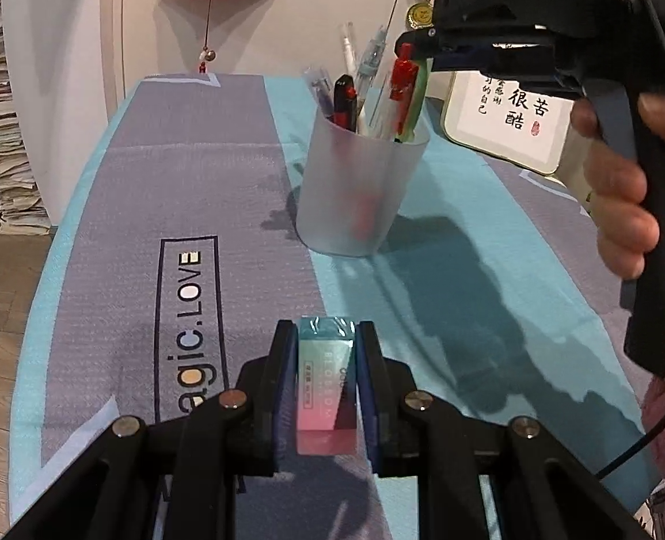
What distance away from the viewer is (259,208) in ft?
0.848

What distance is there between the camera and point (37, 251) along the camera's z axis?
2.371 feet

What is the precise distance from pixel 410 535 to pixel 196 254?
0.680 feet

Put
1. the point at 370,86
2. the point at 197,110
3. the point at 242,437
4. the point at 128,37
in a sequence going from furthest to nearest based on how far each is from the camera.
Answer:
the point at 128,37, the point at 197,110, the point at 370,86, the point at 242,437

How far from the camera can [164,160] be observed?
268mm

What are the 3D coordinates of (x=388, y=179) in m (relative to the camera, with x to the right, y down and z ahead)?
(0.032, -0.052, 0.198)

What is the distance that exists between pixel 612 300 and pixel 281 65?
668 mm

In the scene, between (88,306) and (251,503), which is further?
(88,306)

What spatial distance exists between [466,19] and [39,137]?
801 millimetres

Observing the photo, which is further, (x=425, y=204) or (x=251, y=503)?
(x=425, y=204)

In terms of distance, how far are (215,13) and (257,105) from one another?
32.5cm

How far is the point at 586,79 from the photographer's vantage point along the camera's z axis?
92 mm

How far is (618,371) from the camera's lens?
8.90 inches

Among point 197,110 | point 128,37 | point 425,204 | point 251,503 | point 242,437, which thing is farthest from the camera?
point 128,37

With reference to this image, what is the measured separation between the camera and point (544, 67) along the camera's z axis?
139mm

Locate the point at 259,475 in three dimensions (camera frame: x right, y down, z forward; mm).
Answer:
(-16, 46, 69)

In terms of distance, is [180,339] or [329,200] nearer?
[180,339]

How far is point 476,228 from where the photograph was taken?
0.304 meters

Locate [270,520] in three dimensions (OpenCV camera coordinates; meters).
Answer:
(-0.027, 0.115, 0.130)

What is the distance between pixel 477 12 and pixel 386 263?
17.8cm

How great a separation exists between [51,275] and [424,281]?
25.7cm

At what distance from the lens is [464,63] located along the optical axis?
0.544ft

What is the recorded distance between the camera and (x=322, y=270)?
0.769 feet
